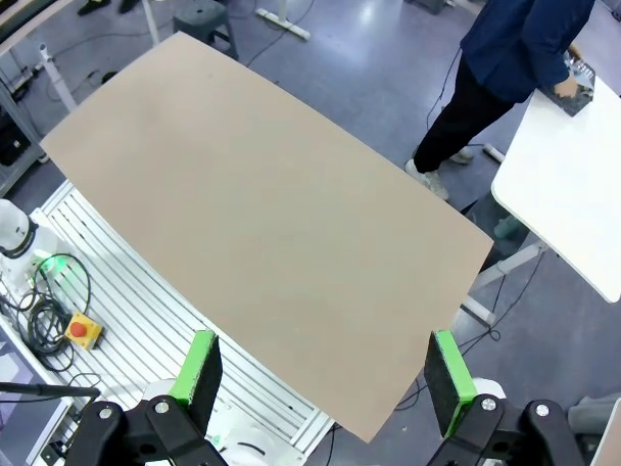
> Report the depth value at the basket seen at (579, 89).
About 1067 mm from the camera.
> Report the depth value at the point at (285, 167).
About 919 mm from the camera.
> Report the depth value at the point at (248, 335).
About 755 mm from the camera.
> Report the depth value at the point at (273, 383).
About 845 mm from the camera.
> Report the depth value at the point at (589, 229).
About 971 mm from the camera.
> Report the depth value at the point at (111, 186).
About 852 mm from the camera.
